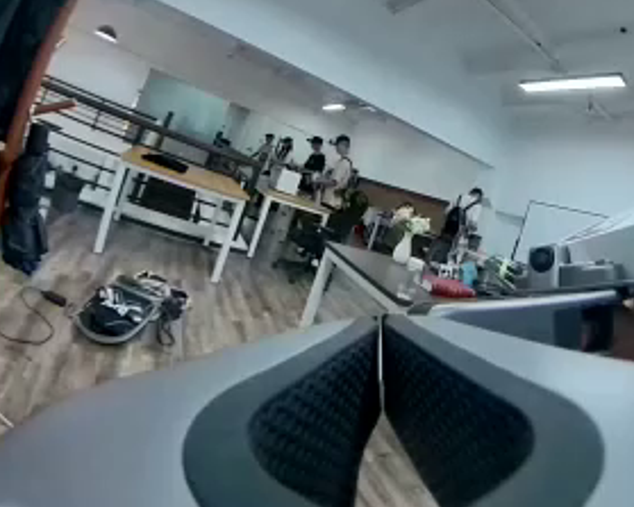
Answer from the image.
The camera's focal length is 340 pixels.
How much distance separates the camera from the spot at [219, 228]?
3.72 metres

So how far away from us is the spot at [76, 146] in this picture?
3.32 metres

Report the depth value at the spot at [180, 212].
3.80 metres

From the camera, how far is the spot at [298, 176]?
4.00 metres

From this vantage point, how far off is the spot at [601, 396]?
0.05 metres

Pick the nearer of the spot at [273, 51] and the spot at [330, 253].
the spot at [330, 253]

Measure how far the spot at [219, 228] and the spot at [273, 51] are from each other.
1.99 metres

